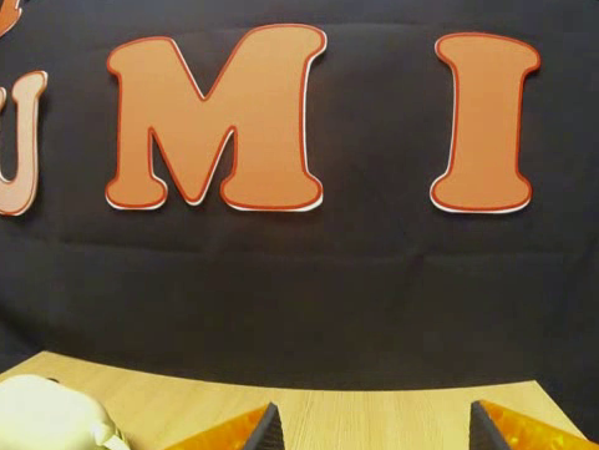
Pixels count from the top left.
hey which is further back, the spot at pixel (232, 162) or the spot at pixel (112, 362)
The spot at pixel (112, 362)
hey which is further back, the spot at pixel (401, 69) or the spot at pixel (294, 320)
The spot at pixel (294, 320)
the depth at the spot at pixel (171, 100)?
About 58.1 cm
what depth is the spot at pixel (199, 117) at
About 58.1 cm
